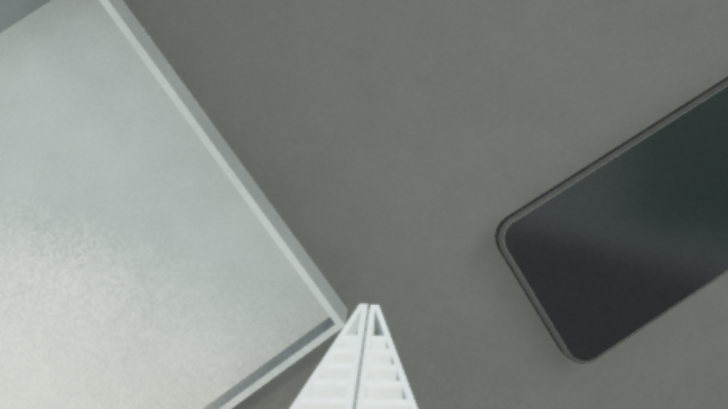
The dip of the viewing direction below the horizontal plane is 87 degrees.
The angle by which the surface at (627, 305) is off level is 0 degrees.
